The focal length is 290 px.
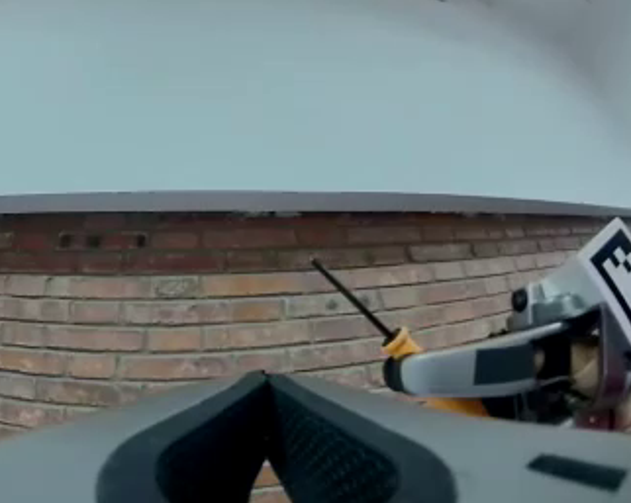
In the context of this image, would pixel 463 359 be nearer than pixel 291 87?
Yes

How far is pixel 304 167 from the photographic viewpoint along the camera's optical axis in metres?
0.660

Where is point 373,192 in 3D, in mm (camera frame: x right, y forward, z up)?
(138, 693, 137)

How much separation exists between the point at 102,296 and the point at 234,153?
1.454 ft

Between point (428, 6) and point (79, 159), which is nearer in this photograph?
point (79, 159)

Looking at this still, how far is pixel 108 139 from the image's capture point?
0.535 metres

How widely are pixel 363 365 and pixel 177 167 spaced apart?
615 mm

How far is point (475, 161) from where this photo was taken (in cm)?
86.3

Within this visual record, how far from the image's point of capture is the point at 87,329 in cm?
51.9

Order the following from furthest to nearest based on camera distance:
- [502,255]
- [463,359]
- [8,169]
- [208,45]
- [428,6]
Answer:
1. [428,6]
2. [502,255]
3. [208,45]
4. [8,169]
5. [463,359]

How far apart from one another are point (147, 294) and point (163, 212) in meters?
0.208

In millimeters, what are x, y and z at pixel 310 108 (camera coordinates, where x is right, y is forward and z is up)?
(-5, 735, 379)

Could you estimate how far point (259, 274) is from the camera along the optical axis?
0.682 metres

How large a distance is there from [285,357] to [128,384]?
34.2cm

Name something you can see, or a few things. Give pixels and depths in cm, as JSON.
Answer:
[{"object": "screwdriver", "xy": [398, 351], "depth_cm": 18.7}]

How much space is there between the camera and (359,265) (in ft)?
2.525

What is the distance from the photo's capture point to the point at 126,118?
56.7 cm

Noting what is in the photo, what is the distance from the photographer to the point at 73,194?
481mm
